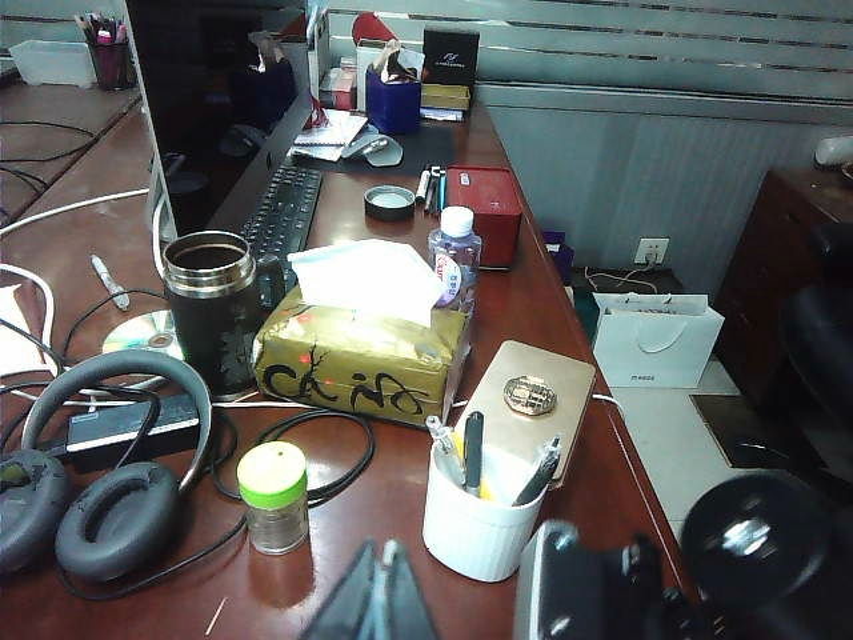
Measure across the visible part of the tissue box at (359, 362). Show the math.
Actual size ~ 9.7 cm
Endpoints: (353, 412), (366, 316)
Size in pixels = sqrt((366 - 353)**2 + (412 - 316)**2) = 97 px
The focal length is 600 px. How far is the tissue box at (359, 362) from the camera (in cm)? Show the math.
Distance = focal length * actual size / size in pixels = 600 * 9.7 / 97 = 60.0 cm
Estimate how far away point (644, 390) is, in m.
1.805
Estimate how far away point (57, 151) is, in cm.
113.1
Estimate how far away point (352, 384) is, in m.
0.587
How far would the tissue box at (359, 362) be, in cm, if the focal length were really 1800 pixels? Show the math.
Distance = focal length * actual size / size in pixels = 1800 * 9.7 / 97 = 180.0 cm
